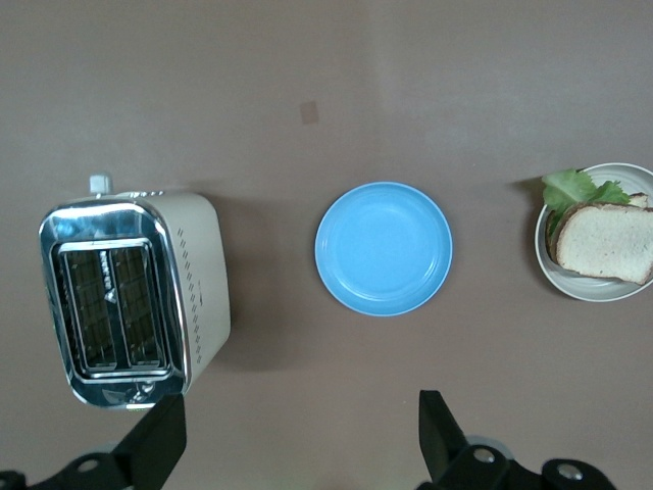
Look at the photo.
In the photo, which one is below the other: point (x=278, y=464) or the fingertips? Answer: Point (x=278, y=464)
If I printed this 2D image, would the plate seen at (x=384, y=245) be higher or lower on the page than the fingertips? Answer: Higher
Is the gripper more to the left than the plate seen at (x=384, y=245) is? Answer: Yes
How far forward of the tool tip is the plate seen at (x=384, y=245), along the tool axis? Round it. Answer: 17 inches
